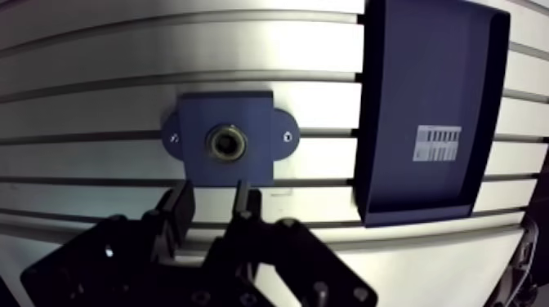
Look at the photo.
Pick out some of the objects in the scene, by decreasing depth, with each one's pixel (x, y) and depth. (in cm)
1. blue mounting block: [225, 139], 24.6 cm
2. dark blue tray: [432, 77], 24.2 cm

